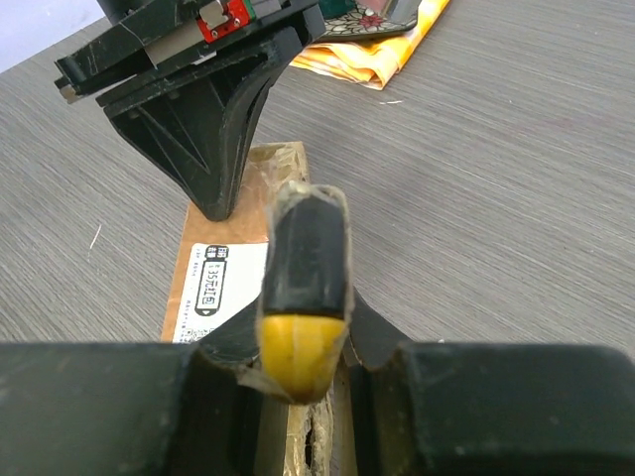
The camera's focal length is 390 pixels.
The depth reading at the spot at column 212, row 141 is 0.187 meters.
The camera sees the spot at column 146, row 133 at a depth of 0.192 meters.
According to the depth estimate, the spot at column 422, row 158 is 0.338 meters from the camera.
